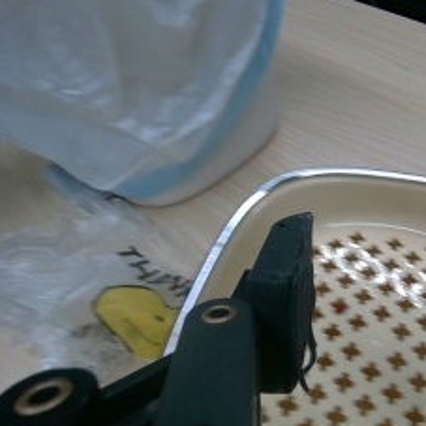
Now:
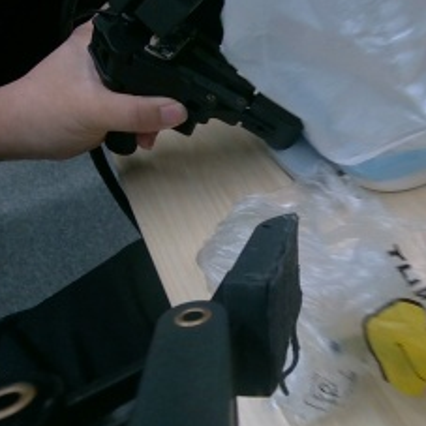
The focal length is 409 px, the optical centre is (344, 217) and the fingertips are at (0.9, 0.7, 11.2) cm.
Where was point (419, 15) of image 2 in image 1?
[101, 70]
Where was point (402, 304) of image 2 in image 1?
[119, 289]
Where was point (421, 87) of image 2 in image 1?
[133, 121]
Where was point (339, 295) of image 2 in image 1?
[64, 292]
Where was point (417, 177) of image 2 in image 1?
[179, 190]
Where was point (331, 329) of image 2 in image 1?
[63, 320]
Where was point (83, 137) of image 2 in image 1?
out of view
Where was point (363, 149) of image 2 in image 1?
[113, 175]
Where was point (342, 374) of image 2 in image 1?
[87, 354]
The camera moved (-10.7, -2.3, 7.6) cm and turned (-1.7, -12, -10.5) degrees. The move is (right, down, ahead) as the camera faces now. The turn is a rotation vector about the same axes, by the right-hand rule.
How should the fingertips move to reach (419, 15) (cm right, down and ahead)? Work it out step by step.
Same point in image 1: (101, 70)
Lens distortion: small
Corrected for the turn = (101, 70) rotated by (1.7, 12, 10.5) degrees = (231, 38)
Shift in x = 231 - 419 = -188 px
Pixels from centre = 231 - 344 = -113 px
Depth = (focal length * move right - pixels from centre * move ahead) / shift = (409 * (-10.7) - (-113) * 7.6) / (-188) = (-4376.3 - (-858.8)) / (-188) = -3517.5 / (-188) = 18.7 cm
Right of the camera = (x - centre x) * depth / focal length = (419 - 344) * 18.7 / 409 = 3.4 cm
Down from the camera = (y - centre y) * depth / focal length = (15 - 217) * 18.7 / 409 = -9.2 cm
Offset = (right, down, depth) - fingertips = (3.4, -9.2, 18.7) - (0.9, 0.7, 11.2) = (2.5, -9.9, 7.5) cm
If I closed now, would that point be between the fingertips? no
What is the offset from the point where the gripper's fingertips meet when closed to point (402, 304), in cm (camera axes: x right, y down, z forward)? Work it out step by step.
Same point in image 1: (119, 289)
Lens distortion: small
Corrected for the turn = (119, 289) rotated by (1.7, 12, 10.5) degrees = (213, 240)
Shift in x = 213 - 402 = -189 px
Pixels from centre = 213 - 344 = -131 px
Depth = (focal length * move right - pixels from centre * move ahead) / shift = (409 * (-10.7) - (-131) * 7.6) / (-189) = (-4376.3 - (-995.6)) / (-189) = -3380.7 / (-189) = 17.9 cm
Right of the camera = (x - centre x) * depth / focal length = (402 - 344) * 17.9 / 409 = 2.5 cm
Down from the camera = (y - centre y) * depth / focal length = (304 - 217) * 17.9 / 409 = 3.8 cm
Offset = (right, down, depth) - fingertips = (2.5, 3.8, 17.9) - (0.9, 0.7, 11.2) = (1.6, 3.1, 6.7) cm
If I closed now, would that point be between the fingertips? no
